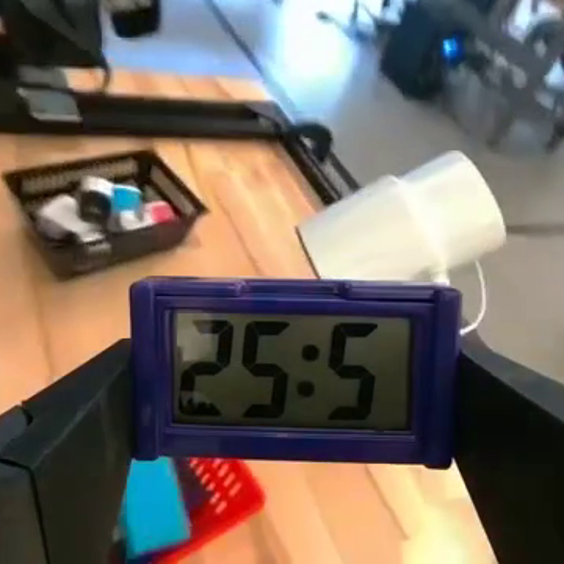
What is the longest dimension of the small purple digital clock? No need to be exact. approx. 0.06 m
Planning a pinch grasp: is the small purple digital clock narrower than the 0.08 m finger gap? yes
